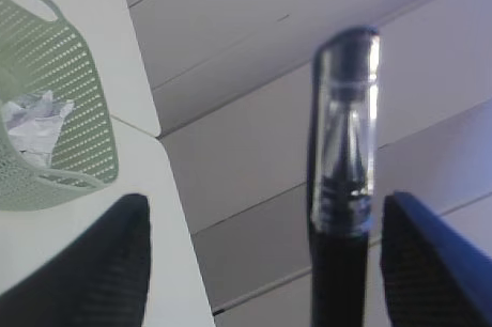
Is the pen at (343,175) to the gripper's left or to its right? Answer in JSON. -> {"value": "right"}
